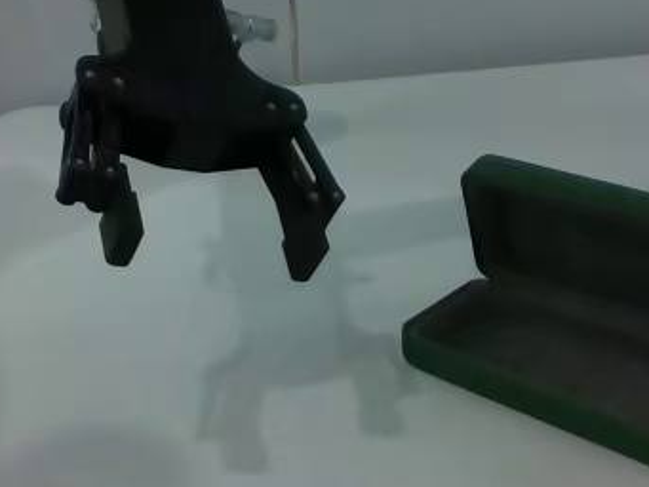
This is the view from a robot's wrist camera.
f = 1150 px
**Guess how far the open case seen at (632,320) is from the lens. Measure in centimeters. No need to be exact. Say it as you would aloud.**
fifty-three centimetres

**How far away from the viewer does the surface at (153,434) sit (centimeters)? No need to be exact. Say it as you would aloud.**
forty-nine centimetres

**Camera-wise, the surface at (337,50) or the surface at (332,387), which is closer?**
the surface at (332,387)

**Tell me the distance between the camera and the surface at (115,149). Measure in centimeters. No need to be exact. Say it as you would aloud.**
forty-three centimetres

**Range to the surface at (160,4) (centimeters)? No need to be exact. Say it as you would aloud.**
forty-six centimetres

**If you measured straight from the surface at (153,434) to the open case seen at (632,320) with a ruler, what would you get (centimeters)? No need to be exact. Say it as you would aloud.**
twenty-two centimetres

**What's the distance to the surface at (381,463) from the camera position (centimeters)? No need to be exact. Say it as you would aloud.**
forty-seven centimetres

